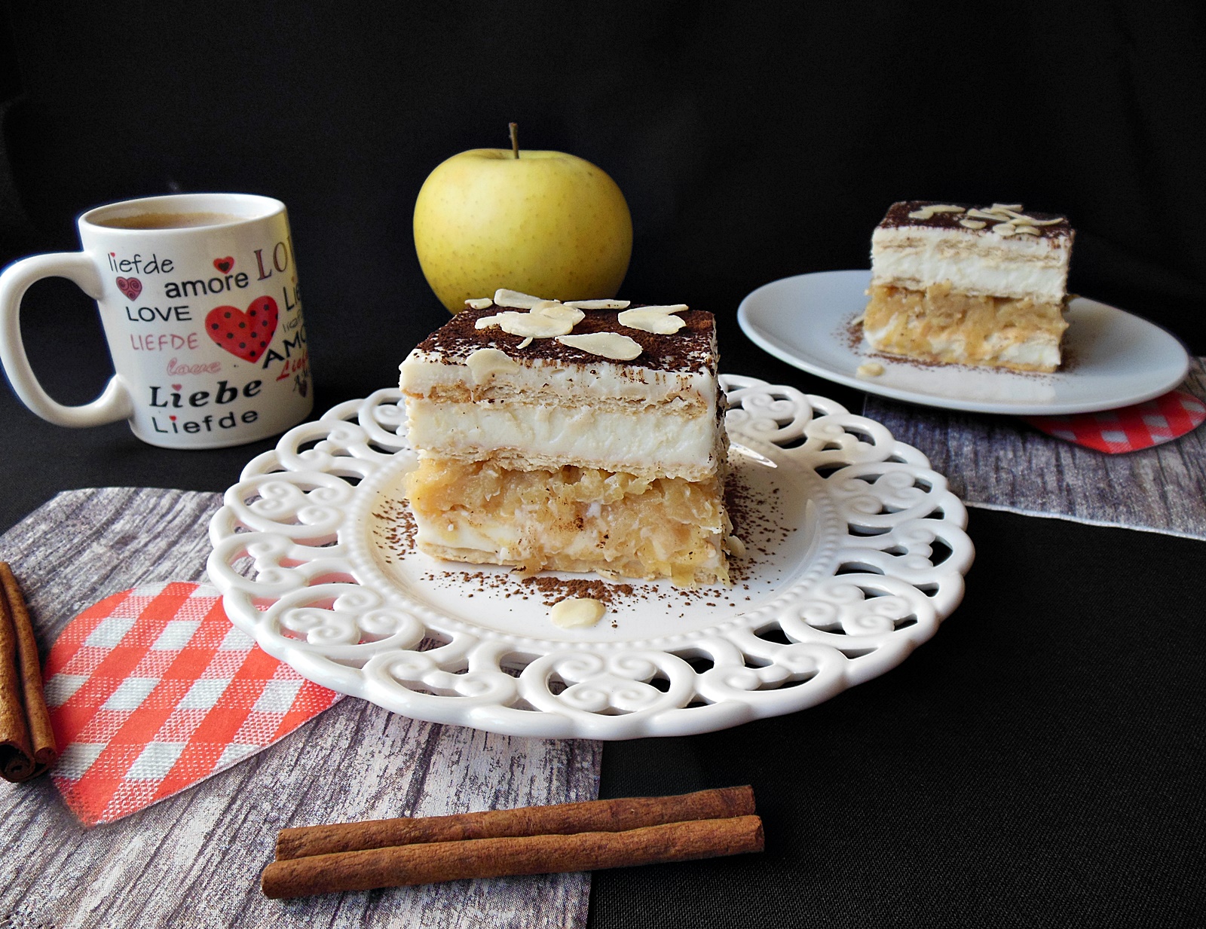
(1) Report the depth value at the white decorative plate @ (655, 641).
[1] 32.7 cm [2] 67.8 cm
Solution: [1]
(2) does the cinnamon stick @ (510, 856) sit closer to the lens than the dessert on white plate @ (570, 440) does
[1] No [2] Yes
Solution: [2]
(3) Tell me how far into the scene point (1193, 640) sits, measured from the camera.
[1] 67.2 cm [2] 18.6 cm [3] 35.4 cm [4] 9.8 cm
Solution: [3]
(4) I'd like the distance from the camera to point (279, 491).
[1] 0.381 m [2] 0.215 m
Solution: [1]
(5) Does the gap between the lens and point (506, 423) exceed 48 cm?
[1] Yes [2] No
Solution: [2]
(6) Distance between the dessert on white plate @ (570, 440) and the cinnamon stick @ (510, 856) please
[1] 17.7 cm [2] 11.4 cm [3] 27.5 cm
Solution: [2]
